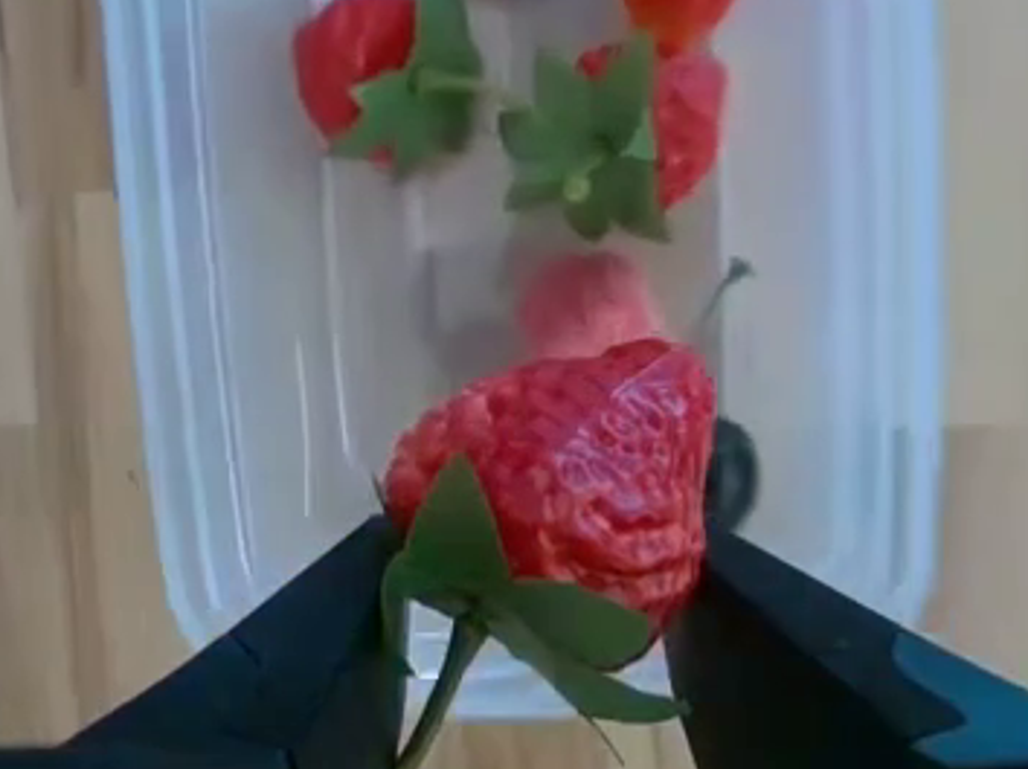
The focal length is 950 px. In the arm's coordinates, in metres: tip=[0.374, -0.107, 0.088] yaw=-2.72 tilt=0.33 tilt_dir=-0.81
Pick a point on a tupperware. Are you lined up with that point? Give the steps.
Tupperware: pixel (509, 274)
Where the gripper would land: (549, 553)
Error right in the picture: about -0.010 m
Error up in the picture: about 0.039 m
Picture right, in the arm's axes = (cos(yaw), sin(yaw)) = (cos(-2.72), sin(-2.72)) = (-0.912, -0.409)
Picture up, in the arm's axes = (-sin(yaw), cos(yaw)) = (0.409, -0.912)
Move = error right * picture right + error up * picture up = -0.010 * (-0.912, -0.409) + 0.039 * (0.409, -0.912) = (0.025, -0.031) m
Goal = tip + move = (0.374, -0.107) + (0.025, -0.031) = (0.399, -0.138) m
Distance to move = sqrt(0.025^2 + (-0.031)^2) = 0.040 m
Lined up (within 0.02 m)? 0.040 >= 0.02, so no
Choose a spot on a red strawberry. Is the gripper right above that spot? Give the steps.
Red strawberry: pixel (567, 474)
Where the gripper would land: (549, 553)
Error right in the picture: about 0.002 m
Error up in the picture: about 0.013 m
Picture right, in the arm's axes = (cos(yaw), sin(yaw)) = (cos(-2.72), sin(-2.72)) = (-0.912, -0.409)
Picture up, in the arm's axes = (-sin(yaw), cos(yaw)) = (0.409, -0.912)
Move = error right * picture right + error up * picture up = 0.002 * (-0.912, -0.409) + 0.013 * (0.409, -0.912) = (0.003, -0.013) m
Goal = tip + move = (0.374, -0.107) + (0.003, -0.013) = (0.377, -0.120) m
Distance to move = sqrt(0.003^2 + (-0.013)^2) = 0.013 m
Lined up (within 0.02 m)? 0.013 < 0.02, so yes
